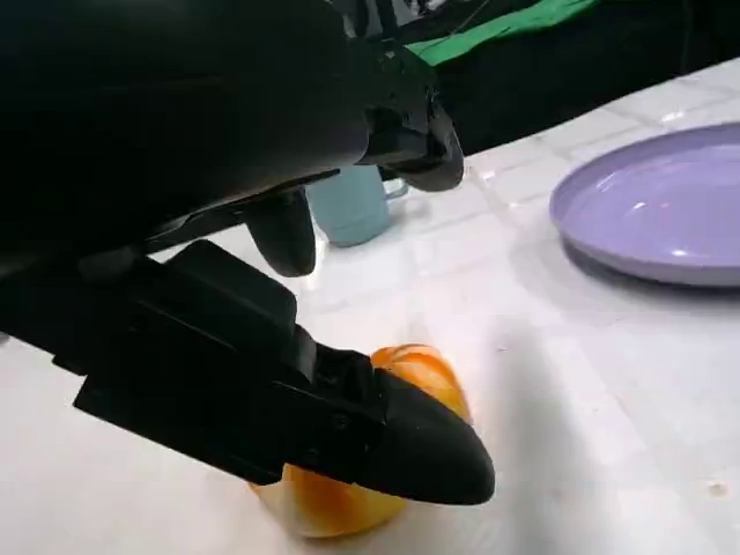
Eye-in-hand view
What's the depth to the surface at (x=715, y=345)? 20.6 cm.
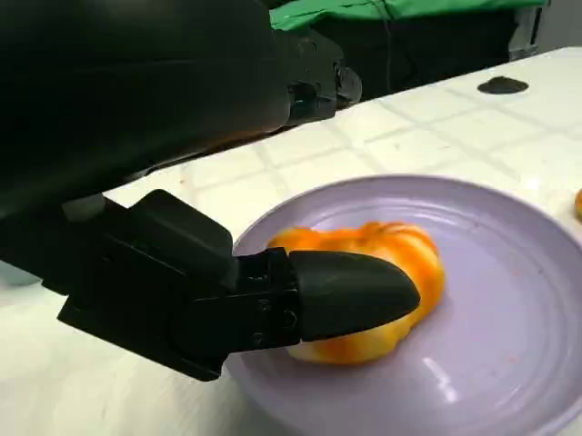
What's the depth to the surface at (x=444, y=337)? 18.4 cm.
